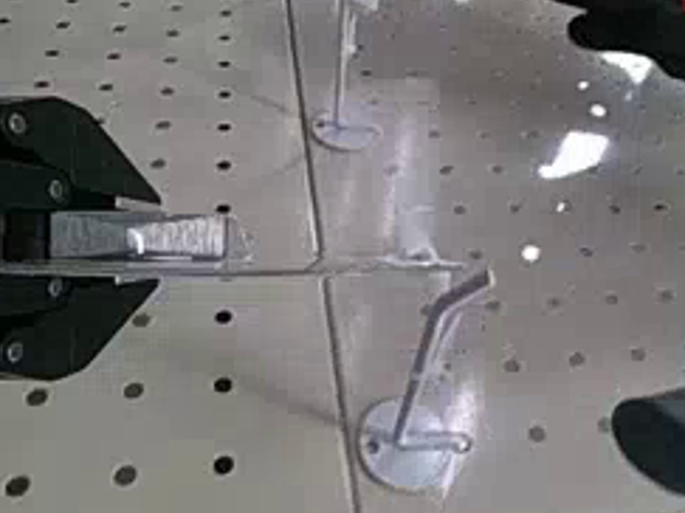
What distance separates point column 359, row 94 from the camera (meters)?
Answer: 0.35 m
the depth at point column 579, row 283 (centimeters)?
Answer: 27 cm
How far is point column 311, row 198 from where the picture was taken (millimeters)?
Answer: 286 mm
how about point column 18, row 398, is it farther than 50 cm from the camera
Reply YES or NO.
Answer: NO
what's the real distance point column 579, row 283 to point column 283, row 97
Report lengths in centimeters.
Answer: 18 cm
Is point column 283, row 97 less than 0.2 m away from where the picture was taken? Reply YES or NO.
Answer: NO
